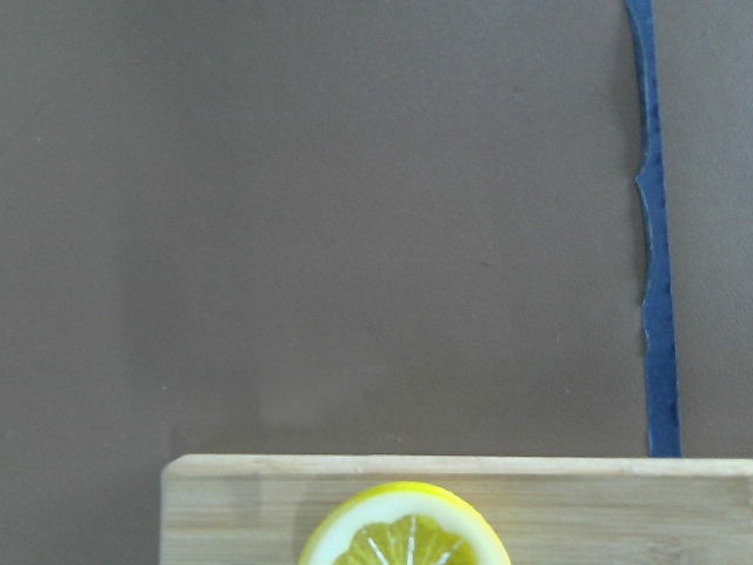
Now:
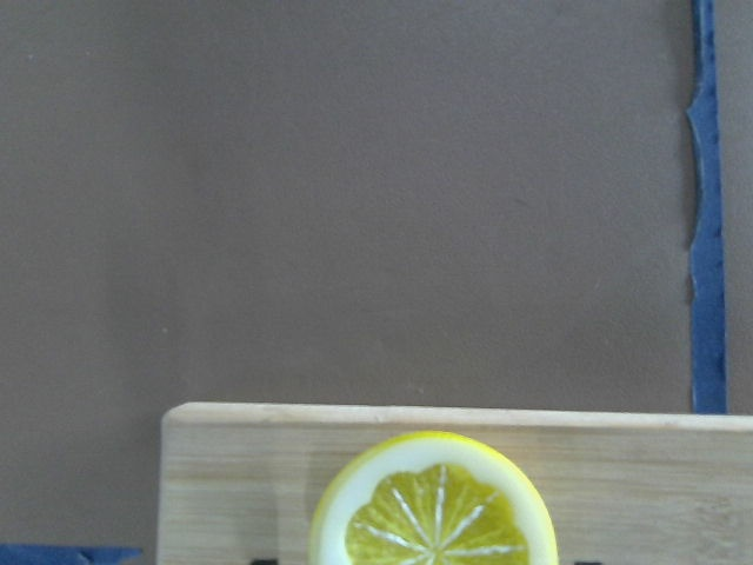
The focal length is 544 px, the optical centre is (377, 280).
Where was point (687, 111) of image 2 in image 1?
[636, 178]
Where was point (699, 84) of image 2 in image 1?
[645, 153]
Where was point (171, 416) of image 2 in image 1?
[170, 469]
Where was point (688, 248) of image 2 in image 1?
[640, 304]
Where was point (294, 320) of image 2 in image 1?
[282, 377]
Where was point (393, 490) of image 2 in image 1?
[369, 539]
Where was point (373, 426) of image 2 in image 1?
[353, 477]
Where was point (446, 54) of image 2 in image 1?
[415, 130]
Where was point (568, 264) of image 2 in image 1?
[531, 320]
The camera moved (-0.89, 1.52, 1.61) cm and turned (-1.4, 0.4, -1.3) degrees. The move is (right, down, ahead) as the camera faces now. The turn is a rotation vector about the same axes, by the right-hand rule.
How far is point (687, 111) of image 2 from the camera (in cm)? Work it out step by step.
Same point in image 1: (636, 178)
Lens distortion: small
With the camera's turn undone = (636, 178) rotated by (1.4, -0.4, 1.3) degrees = (635, 170)
Parallax in y = 170 - 111 = 59 px
Pixels from centre = 170 - 280 = -110 px
Depth = (focal length * move down - pixels from centre * move ahead) / parallax = (544 * 1.52 - (-110) * 1.61) / 59 = (826.88 - (-177.1)) / 59 = 1003.98 / 59 = 17.0 cm
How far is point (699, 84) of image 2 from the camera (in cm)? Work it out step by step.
Same point in image 1: (645, 153)
Lens distortion: small
With the camera's turn undone = (645, 153) rotated by (1.4, -0.4, 1.3) degrees = (645, 145)
Parallax in y = 145 - 84 = 61 px
Pixels from centre = 145 - 280 = -135 px
Depth = (focal length * move down - pixels from centre * move ahead) / parallax = (544 * 1.52 - (-135) * 1.61) / 61 = (826.88 - (-217.35)) / 61 = 1044.23 / 61 = 17.1 cm
